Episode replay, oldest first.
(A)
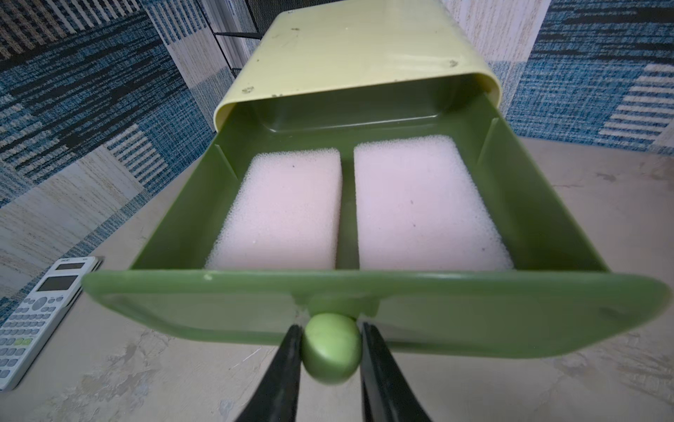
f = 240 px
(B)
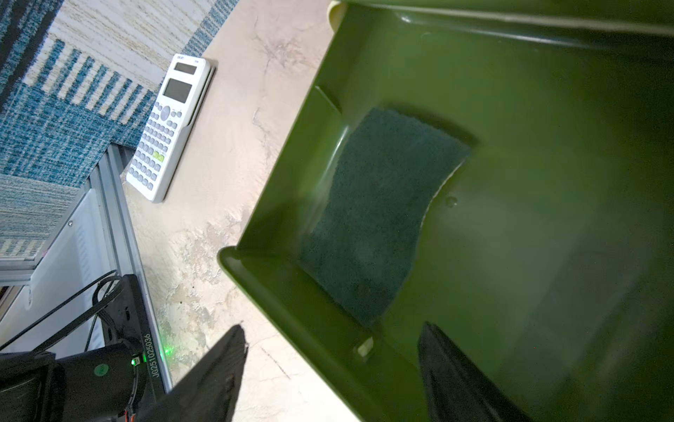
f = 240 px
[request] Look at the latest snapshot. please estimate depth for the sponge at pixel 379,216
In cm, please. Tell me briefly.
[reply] 15.7 cm from the camera.
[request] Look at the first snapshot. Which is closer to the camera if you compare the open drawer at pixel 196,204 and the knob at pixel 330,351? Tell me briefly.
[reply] The knob, it seems.
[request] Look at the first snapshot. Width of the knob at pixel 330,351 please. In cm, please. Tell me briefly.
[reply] About 2.1 cm.
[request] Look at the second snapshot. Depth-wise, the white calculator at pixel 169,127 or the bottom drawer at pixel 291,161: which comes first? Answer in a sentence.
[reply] The bottom drawer is nearer.
